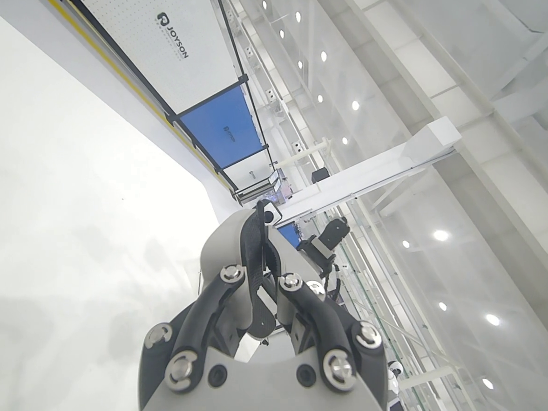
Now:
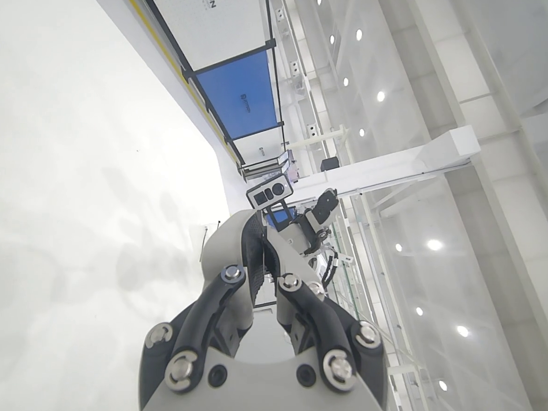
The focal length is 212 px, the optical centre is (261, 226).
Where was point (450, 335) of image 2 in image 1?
[481, 326]
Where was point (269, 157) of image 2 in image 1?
[260, 179]
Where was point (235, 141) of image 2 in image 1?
[226, 170]
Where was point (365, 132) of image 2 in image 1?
[347, 139]
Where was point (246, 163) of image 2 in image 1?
[239, 188]
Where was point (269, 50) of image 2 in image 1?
[243, 84]
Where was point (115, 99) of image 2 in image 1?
[98, 156]
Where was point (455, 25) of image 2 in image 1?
[411, 28]
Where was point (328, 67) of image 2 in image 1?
[302, 89]
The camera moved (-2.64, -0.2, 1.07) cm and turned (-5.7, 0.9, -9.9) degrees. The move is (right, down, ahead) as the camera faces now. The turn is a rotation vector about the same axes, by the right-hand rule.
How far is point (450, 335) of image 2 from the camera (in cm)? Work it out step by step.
In image 1: (481, 326)
Lens distortion: too large to triangulate
Estimated depth: about 323.1 cm
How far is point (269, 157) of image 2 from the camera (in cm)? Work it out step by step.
In image 1: (260, 179)
Lens distortion: small
Without the rotation = (260, 179) rotated by (5.7, -0.9, 9.9) degrees = (267, 157)
Disparity in x = 267 - 269 = -2 px, too small to triangulate
Estimated depth: about 353.8 cm
